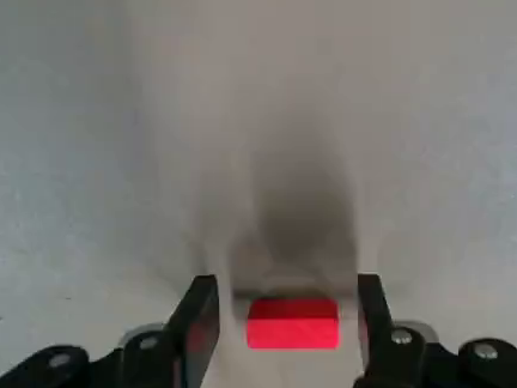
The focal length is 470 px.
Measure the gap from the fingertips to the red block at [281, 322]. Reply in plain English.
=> The red block at [281, 322] lies roughly 0.4 inches from the fingertips.
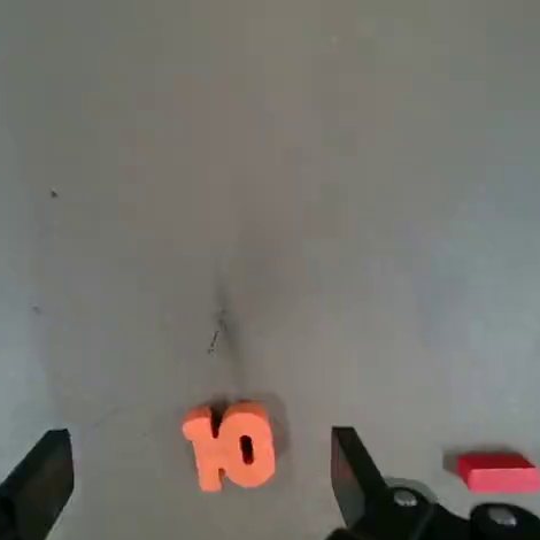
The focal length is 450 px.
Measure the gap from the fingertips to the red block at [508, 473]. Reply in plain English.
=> The red block at [508, 473] lies roughly 5.7 inches from the fingertips.
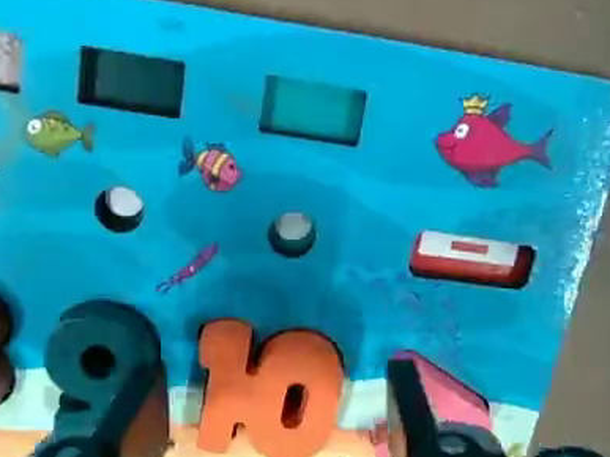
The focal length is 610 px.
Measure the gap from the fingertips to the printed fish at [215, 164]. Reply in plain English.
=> The printed fish at [215, 164] lies roughly 2.3 inches from the fingertips.
